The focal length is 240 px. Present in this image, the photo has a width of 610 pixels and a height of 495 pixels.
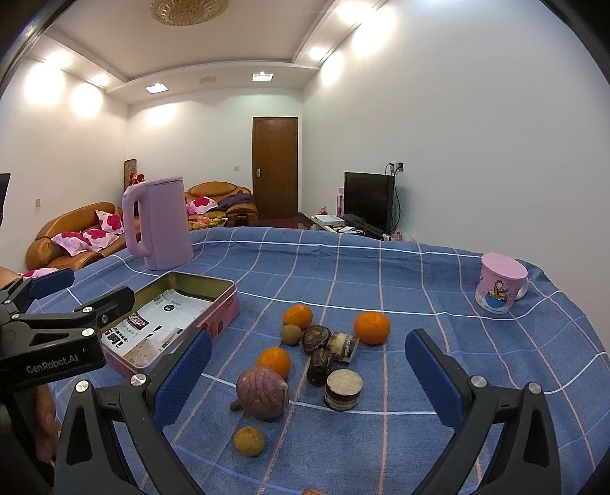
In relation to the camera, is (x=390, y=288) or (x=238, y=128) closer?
(x=390, y=288)

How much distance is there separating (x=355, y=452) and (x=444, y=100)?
1.64 m

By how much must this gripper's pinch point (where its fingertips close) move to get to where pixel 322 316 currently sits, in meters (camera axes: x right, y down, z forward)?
(0.021, 0.044, 0.208)

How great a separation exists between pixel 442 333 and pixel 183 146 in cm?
469.5

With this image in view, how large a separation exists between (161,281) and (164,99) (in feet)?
15.98

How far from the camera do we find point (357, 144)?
7.153 feet

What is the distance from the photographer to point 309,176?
3.94m

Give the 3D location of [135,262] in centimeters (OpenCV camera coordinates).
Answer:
(-45.3, 0.1, 49.4)

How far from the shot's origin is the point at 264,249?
529 millimetres

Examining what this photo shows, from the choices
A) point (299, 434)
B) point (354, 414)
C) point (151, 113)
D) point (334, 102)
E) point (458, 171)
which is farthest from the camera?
point (151, 113)

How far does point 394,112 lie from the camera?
1.50 m

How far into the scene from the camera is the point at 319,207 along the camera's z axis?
355.4 centimetres

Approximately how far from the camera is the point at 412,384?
208mm

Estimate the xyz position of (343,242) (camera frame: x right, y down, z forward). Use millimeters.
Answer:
(78, -41, 501)

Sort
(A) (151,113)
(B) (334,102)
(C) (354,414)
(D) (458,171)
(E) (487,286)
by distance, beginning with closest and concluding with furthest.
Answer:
1. (C) (354,414)
2. (E) (487,286)
3. (D) (458,171)
4. (B) (334,102)
5. (A) (151,113)

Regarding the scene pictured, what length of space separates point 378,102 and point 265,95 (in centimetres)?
302.2

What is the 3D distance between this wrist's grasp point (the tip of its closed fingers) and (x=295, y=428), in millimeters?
119

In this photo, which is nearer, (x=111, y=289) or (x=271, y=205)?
(x=111, y=289)

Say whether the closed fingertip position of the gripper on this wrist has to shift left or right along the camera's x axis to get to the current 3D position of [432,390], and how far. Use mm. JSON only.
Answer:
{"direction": "right", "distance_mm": 49}

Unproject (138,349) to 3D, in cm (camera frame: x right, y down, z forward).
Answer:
(-22.5, 11.7, 23.7)

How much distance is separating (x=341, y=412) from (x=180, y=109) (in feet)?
16.27

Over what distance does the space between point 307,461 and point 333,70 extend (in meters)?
3.53

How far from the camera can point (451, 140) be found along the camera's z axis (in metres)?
1.05

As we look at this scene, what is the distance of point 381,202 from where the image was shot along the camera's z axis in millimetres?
1676

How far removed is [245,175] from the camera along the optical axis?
4094 mm

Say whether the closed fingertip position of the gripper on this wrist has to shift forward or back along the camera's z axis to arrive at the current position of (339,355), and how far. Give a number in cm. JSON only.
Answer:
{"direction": "forward", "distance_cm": 11.1}

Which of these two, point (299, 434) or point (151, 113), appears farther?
point (151, 113)
